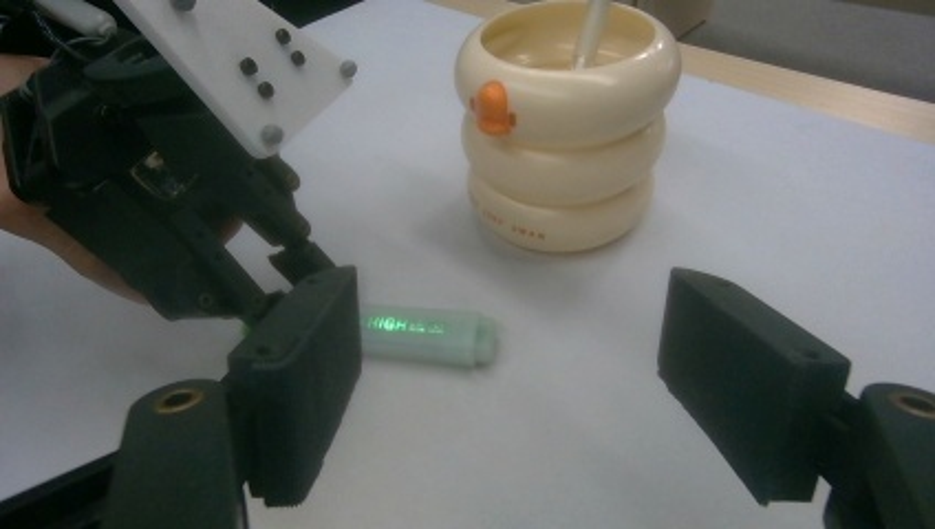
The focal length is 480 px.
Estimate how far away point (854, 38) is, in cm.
187.6
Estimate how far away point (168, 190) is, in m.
0.161
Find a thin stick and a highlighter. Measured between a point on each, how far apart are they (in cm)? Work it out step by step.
Thin stick: at (589, 29), depth ~ 22.8 cm
Highlighter: at (428, 331), depth ~ 21.6 cm
Gap across the image ~ 16.1 cm
Depth gap = 22.8 - 21.6 = 1.2 cm
Total distance = sqrt(gap across the image**2 + depth gap**2) = sqrt(16.1**2 + 1.2**2) = 16.1 cm
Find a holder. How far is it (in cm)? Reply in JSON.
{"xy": [567, 122], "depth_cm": 19.5}
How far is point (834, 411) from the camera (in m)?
0.068
